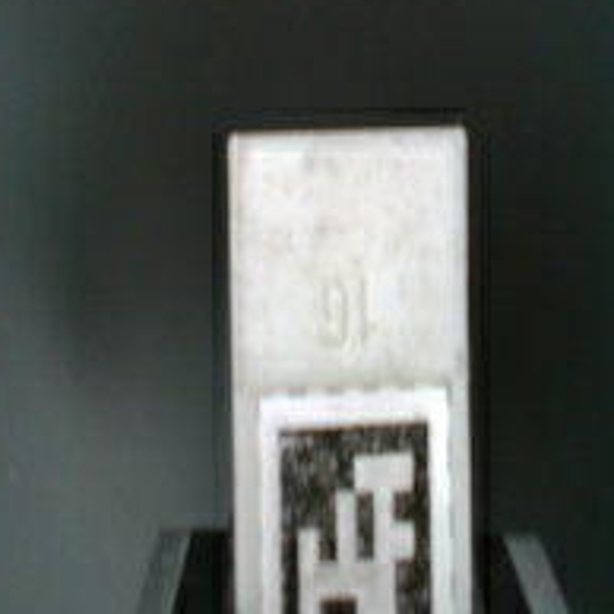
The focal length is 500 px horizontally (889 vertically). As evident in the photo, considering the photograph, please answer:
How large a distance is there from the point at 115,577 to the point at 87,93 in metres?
0.053

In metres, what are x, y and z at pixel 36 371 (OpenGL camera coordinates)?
(-0.050, -0.007, -0.095)

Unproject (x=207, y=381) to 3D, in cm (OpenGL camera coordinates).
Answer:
(-1.9, -0.8, -9.5)

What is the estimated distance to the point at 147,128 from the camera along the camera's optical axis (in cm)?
8.9

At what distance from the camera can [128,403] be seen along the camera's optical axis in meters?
0.096

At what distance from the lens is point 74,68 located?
3.44 inches

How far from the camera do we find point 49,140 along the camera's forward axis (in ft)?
0.292

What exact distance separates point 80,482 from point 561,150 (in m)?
0.097

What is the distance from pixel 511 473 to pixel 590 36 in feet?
0.156

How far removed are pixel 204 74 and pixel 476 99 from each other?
0.048 metres

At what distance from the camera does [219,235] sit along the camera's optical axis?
9.1 cm

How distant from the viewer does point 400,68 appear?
87 mm

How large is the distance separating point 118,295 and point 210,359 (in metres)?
0.018

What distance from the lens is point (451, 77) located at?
88 mm

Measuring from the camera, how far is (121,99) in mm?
88

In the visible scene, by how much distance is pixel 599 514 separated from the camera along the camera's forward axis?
99 mm

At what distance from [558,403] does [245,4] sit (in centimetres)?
7.2

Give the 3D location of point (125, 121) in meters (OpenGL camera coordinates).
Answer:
(-0.032, 0.018, -0.089)
